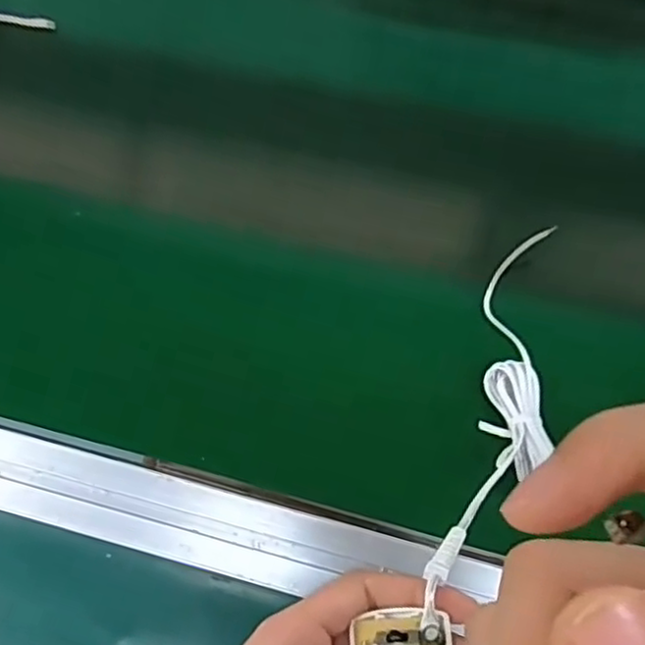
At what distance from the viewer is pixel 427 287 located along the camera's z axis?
1.799 ft

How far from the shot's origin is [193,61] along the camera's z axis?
494 millimetres

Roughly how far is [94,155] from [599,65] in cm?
33.8

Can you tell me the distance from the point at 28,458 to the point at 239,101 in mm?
282

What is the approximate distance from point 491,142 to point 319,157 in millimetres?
123

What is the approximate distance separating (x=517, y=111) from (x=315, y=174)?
5.76 inches

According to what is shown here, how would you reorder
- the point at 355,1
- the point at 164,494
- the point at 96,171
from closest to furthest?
the point at 164,494, the point at 96,171, the point at 355,1

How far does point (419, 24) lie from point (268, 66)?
0.110m

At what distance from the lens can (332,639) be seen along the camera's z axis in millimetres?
261

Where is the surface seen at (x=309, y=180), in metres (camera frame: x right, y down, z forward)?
(-0.013, -0.094, 0.525)

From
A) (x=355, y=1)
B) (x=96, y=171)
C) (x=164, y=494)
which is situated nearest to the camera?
(x=164, y=494)

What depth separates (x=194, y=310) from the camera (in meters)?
0.484

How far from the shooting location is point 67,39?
47.9cm

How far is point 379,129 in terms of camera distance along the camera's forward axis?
53.6cm

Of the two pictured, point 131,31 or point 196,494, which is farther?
point 131,31

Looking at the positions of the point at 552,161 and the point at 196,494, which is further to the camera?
the point at 552,161

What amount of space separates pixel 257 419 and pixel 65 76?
25.9 cm

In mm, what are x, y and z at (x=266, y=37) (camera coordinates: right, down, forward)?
(-42, -181, 508)

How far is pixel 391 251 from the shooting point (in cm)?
54.4

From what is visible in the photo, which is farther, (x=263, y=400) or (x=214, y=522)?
(x=263, y=400)

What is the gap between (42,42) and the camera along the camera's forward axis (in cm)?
47.5

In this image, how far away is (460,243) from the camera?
55.1 centimetres

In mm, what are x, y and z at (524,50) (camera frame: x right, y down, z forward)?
(131, -174, 534)
